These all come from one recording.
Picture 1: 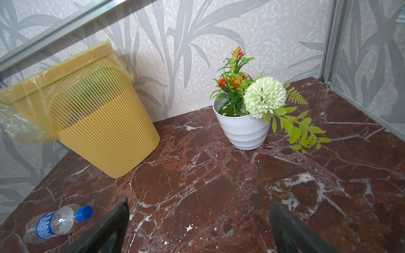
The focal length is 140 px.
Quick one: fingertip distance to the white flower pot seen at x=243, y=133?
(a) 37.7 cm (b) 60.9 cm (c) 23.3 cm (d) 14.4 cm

c

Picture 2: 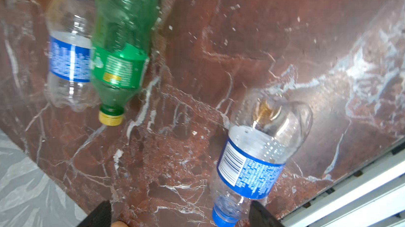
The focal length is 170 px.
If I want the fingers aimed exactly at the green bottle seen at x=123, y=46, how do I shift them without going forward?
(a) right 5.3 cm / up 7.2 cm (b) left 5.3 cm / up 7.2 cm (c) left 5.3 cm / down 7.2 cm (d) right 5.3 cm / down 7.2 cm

b

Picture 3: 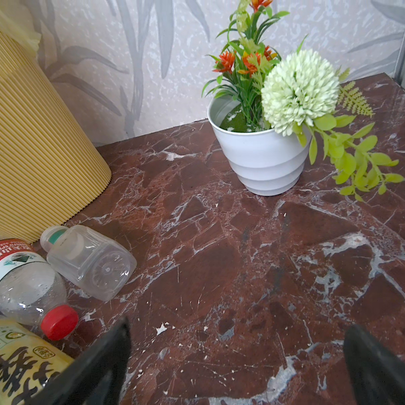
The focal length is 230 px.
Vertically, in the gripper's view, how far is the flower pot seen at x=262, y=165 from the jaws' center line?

up 0.5 cm

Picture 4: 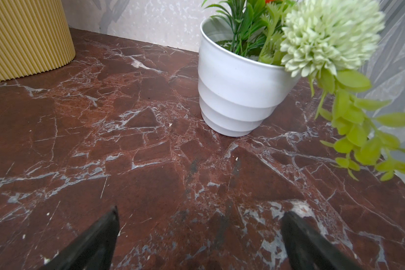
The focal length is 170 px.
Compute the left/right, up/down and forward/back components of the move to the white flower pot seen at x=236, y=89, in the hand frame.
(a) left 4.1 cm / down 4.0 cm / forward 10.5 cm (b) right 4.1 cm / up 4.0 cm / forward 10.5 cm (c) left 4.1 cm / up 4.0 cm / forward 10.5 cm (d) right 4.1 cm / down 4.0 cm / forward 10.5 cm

b

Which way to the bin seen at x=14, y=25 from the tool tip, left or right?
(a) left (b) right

a

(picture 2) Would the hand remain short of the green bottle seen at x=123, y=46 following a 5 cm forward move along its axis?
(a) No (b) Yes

b

